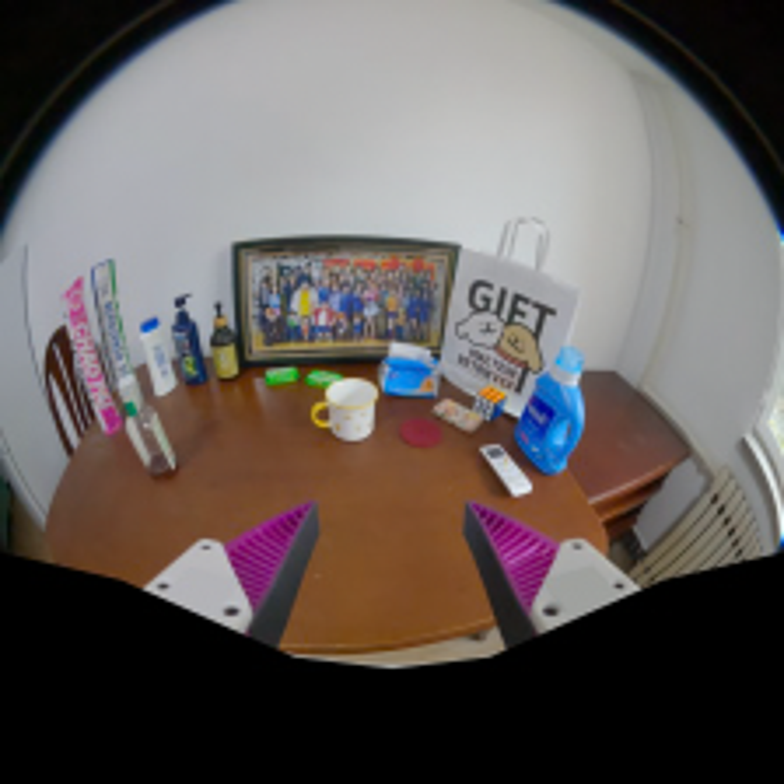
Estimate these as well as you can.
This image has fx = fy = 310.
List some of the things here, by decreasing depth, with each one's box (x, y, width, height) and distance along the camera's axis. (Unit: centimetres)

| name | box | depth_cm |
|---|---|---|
| framed group photo | [231, 238, 227, 126] | 73.8 |
| green small box | [304, 371, 39, 17] | 72.4 |
| blue tissue pack | [378, 357, 63, 42] | 71.2 |
| colorful puzzle cube | [472, 385, 36, 35] | 65.8 |
| white gift bag | [441, 217, 137, 199] | 62.8 |
| red round coaster | [399, 420, 42, 28] | 62.4 |
| yellow-handled white mug | [312, 378, 66, 63] | 62.2 |
| white bottle | [140, 318, 38, 78] | 61.2 |
| dark blue pump bottle | [172, 294, 34, 91] | 60.3 |
| white remote control | [480, 444, 52, 53] | 52.3 |
| blue detergent bottle | [514, 346, 70, 130] | 51.9 |
| clear glass bottle | [126, 402, 49, 74] | 37.5 |

